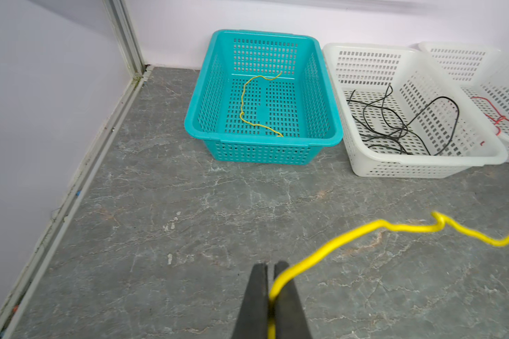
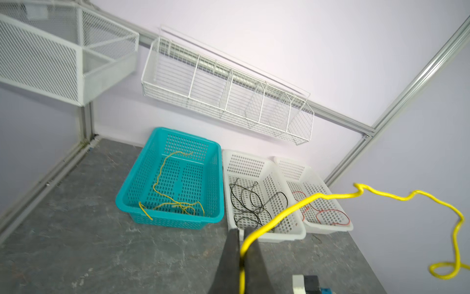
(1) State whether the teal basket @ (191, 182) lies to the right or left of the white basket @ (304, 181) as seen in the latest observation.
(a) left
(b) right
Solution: a
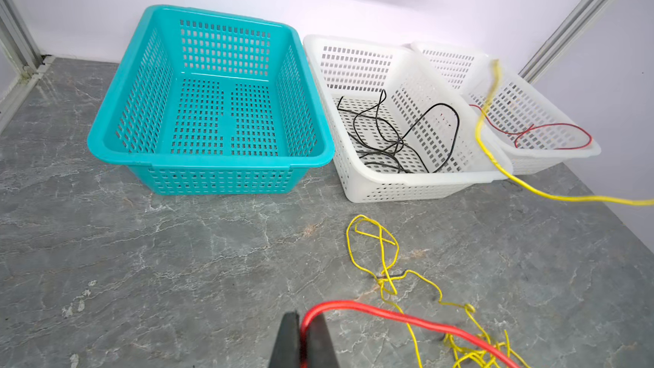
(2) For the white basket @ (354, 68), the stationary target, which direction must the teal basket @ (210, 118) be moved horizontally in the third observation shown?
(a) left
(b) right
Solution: b
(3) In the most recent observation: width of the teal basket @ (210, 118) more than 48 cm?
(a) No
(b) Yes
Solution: a
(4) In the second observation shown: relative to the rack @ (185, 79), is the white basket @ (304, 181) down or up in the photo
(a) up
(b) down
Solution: b
